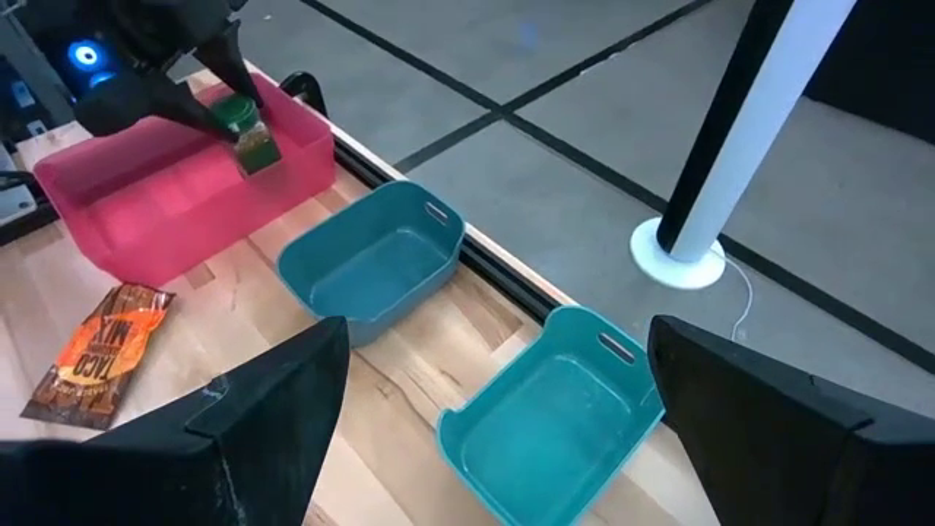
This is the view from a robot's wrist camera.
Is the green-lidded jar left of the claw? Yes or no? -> yes
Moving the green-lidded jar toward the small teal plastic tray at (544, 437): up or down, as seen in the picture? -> down
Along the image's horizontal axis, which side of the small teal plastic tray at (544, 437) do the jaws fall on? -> left
